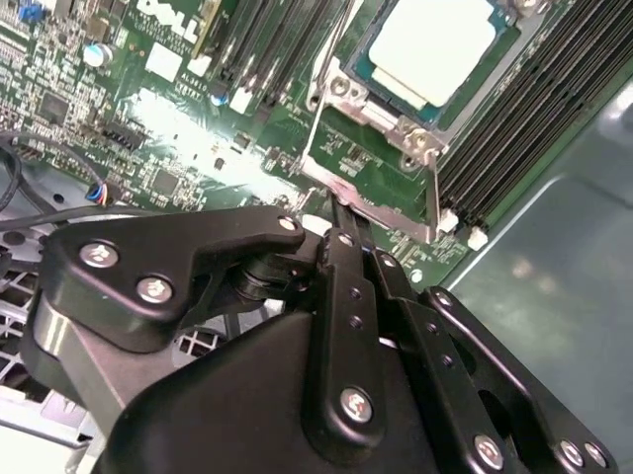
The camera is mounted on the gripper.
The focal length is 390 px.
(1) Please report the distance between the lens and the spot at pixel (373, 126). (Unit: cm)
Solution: 19.2 centimetres.
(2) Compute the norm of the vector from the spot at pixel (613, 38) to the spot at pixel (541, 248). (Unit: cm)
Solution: 10.0 centimetres.
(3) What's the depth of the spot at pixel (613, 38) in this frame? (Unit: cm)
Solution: 17.5 centimetres.
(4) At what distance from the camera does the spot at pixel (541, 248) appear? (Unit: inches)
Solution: 7.3 inches.
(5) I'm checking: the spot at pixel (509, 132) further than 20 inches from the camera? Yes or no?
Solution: No.
